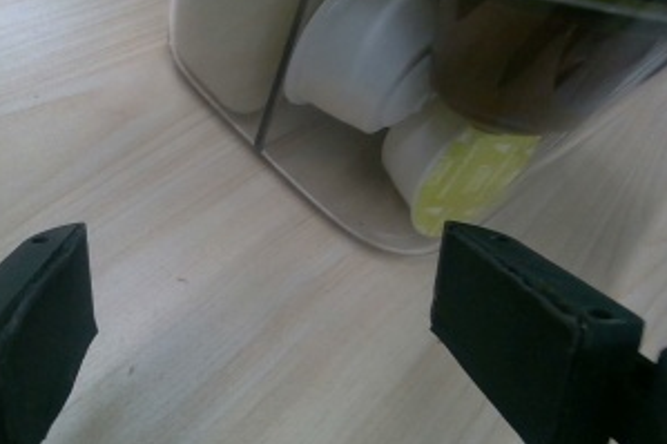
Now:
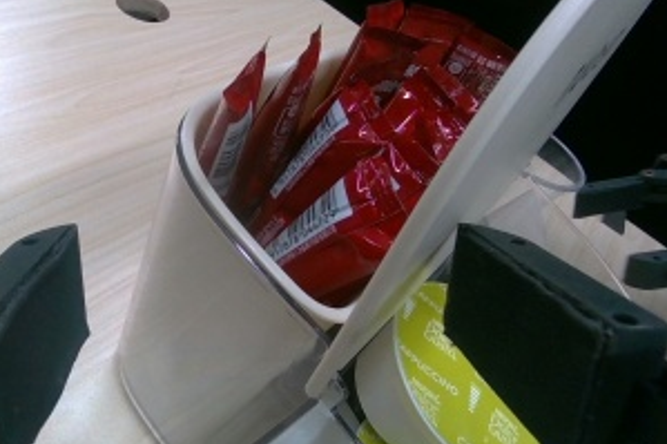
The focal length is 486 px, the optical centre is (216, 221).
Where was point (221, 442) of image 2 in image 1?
[277, 25]
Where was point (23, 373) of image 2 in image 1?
on the gripper
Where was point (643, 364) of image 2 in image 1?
on the gripper
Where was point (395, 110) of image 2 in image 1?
out of view
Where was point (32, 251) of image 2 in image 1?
on the gripper
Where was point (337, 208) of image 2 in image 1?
out of view
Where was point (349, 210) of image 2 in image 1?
out of view
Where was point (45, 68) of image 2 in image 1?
out of view
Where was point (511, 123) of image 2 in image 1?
moved
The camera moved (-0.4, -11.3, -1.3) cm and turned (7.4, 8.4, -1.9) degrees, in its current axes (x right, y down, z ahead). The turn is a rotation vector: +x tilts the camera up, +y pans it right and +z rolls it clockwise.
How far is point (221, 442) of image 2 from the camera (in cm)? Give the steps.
Same point in image 1: (277, 25)
Lens distortion: small
Corrected for the turn = (277, 25) rotated by (-7.4, -8.4, 1.9) degrees = (209, 97)
Disparity in y = 97 − 442 = -345 px
Pixels from centre = 97 − 221 = -124 px
Depth = (focal length × move down − pixels from centre × move ahead) / disparity = (486 × (-11.3) − (-124) × (-1.3)) / (-345) = (-5491.8 − 161.2) / (-345) = -5653 / (-345) = 16.4 cm
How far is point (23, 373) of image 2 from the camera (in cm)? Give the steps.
Same point in image 1: it moves with the camera, so can't triangulate
Depth ≈ 7.0 cm
